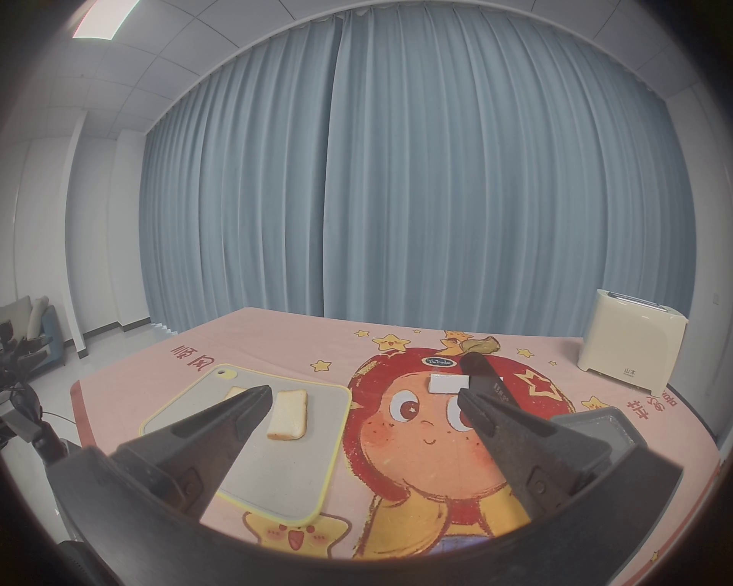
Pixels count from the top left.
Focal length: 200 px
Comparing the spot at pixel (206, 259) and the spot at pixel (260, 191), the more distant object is the spot at pixel (206, 259).
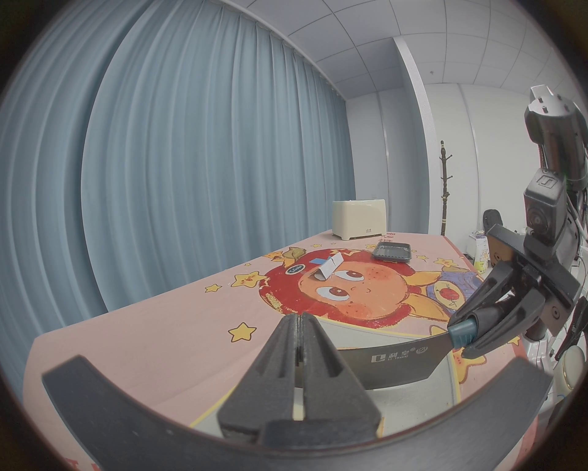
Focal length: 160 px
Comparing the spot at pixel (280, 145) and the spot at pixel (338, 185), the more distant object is the spot at pixel (338, 185).
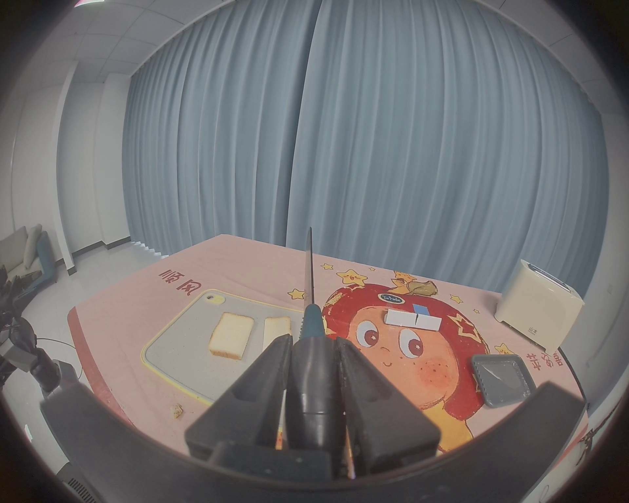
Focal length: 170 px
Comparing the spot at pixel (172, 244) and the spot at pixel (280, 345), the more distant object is the spot at pixel (172, 244).
